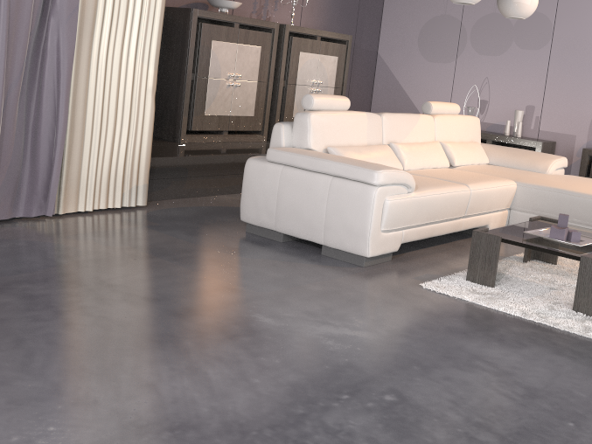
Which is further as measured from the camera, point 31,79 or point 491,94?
point 491,94

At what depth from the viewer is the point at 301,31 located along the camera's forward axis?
23.1 feet

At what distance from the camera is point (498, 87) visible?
797cm

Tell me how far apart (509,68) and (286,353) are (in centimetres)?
588

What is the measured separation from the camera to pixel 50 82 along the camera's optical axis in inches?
162

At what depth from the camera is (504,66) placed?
312 inches

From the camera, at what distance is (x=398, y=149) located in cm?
524

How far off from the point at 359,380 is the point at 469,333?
2.65 ft

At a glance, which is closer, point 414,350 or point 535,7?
point 414,350

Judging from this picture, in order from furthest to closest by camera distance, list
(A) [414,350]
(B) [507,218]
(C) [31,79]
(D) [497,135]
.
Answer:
1. (D) [497,135]
2. (B) [507,218]
3. (C) [31,79]
4. (A) [414,350]

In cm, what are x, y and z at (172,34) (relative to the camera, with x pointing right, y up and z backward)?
(-100, 151, -612)

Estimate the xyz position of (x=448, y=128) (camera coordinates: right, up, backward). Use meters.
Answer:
(1.17, 0.72, -5.95)

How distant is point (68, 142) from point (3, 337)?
198 cm

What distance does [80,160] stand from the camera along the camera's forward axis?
4521 millimetres

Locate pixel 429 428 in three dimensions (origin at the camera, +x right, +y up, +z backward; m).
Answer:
(0.40, -0.61, -2.39)

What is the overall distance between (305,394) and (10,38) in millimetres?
2453

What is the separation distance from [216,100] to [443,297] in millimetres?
3218

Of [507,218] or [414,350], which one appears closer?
[414,350]

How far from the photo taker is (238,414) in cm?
232

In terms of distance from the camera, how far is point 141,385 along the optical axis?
2425 mm

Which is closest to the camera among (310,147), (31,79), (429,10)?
(31,79)

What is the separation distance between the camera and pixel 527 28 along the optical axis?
7.72 m

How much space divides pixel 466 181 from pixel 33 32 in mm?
2786
